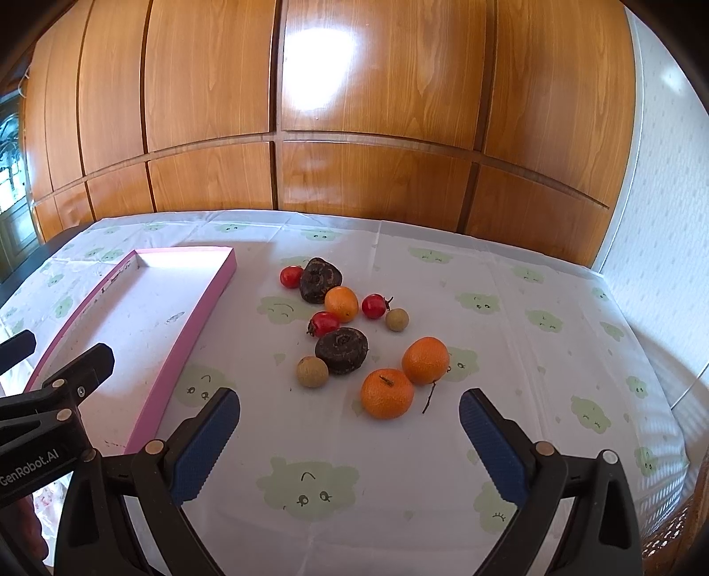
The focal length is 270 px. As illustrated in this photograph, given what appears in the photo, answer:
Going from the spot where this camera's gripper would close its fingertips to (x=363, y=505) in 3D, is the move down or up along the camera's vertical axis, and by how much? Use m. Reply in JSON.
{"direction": "down", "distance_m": 0.092}

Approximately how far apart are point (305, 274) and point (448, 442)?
222 millimetres

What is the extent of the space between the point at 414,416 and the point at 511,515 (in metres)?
0.12

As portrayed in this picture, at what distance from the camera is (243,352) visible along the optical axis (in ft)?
0.79

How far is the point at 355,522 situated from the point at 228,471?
0.304 ft

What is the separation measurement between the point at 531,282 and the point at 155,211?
2.890 feet

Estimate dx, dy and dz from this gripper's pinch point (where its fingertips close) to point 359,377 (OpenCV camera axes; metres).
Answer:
(0.007, 0.023, 0.100)

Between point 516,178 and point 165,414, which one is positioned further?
point 516,178

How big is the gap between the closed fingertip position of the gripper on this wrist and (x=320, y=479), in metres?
0.09

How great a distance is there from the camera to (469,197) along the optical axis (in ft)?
1.50

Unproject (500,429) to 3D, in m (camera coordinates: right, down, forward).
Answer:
(0.048, 0.039, 0.071)

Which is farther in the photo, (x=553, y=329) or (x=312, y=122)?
(x=312, y=122)

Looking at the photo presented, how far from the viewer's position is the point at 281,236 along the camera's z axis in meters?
0.42

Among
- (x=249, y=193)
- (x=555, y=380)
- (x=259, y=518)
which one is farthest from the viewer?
(x=249, y=193)

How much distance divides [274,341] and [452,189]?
0.42 metres

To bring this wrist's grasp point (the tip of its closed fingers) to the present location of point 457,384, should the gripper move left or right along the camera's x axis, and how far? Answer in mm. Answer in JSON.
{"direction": "right", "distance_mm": 98}

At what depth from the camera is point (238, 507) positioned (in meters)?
0.13

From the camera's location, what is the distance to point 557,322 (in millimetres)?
304

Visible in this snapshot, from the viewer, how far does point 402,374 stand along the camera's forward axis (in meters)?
0.20

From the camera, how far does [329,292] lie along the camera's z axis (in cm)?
27.9

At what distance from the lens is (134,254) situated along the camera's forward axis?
316 millimetres

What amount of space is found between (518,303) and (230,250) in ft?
1.31

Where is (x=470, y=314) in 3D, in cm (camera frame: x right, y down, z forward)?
(14.7, 0.6, 30.6)

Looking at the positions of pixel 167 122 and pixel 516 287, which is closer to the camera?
pixel 516 287

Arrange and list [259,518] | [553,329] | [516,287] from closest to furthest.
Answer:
1. [259,518]
2. [553,329]
3. [516,287]

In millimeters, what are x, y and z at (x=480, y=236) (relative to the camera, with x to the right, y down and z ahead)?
(269, -149, 500)

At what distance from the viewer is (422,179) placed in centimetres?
45.4
